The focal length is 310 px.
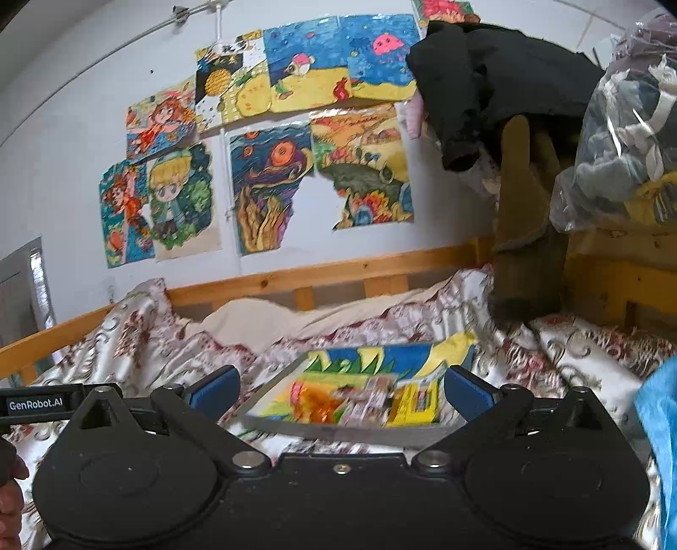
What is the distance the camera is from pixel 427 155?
849mm

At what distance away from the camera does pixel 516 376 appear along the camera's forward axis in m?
0.383

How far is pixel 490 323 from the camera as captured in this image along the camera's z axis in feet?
1.833

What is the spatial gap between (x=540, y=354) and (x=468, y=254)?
0.486 m

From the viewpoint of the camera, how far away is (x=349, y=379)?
57.7 cm

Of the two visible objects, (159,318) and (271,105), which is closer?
(159,318)

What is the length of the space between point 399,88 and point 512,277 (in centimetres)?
70.2

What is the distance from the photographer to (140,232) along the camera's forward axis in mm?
915

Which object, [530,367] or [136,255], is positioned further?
[136,255]

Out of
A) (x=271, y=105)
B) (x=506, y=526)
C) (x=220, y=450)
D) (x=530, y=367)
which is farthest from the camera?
(x=271, y=105)

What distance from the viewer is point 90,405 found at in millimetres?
64

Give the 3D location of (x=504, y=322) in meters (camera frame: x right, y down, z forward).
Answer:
(0.273, 0.050, 0.484)

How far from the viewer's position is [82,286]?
0.963 metres

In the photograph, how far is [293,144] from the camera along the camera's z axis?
85.9 cm

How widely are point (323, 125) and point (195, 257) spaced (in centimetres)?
56.4

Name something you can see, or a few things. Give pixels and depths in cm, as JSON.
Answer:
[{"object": "shallow box", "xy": [339, 432], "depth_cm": 38.7}, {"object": "bed", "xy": [169, 347], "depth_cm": 69.4}]

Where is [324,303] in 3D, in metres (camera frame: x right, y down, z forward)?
(-0.049, 0.031, 0.874)

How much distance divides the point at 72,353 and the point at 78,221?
73.9 cm
